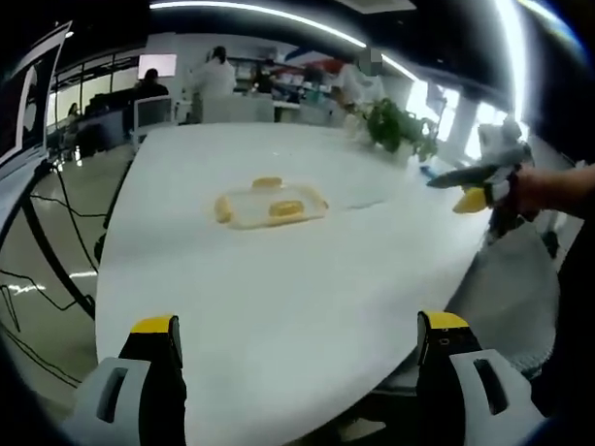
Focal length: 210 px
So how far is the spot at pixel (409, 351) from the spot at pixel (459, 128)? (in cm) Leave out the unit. 506.7
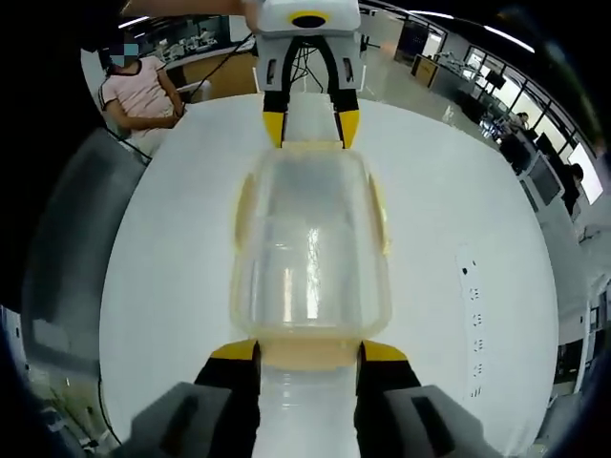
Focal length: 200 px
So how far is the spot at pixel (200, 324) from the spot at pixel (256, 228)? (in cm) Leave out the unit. 13.2
